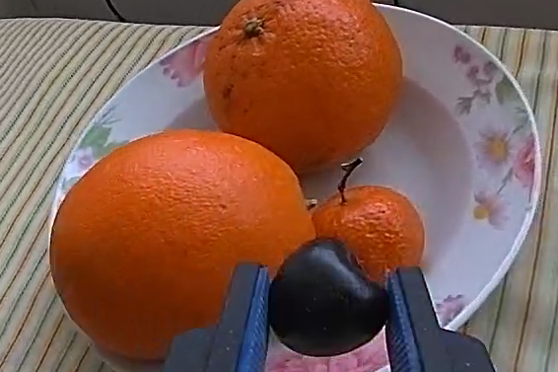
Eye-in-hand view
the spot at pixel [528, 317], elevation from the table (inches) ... 0
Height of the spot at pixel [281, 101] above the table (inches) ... 2
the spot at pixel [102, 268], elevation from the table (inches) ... 3
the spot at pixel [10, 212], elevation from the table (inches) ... 0
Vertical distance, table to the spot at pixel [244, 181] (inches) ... 3
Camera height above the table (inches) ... 7
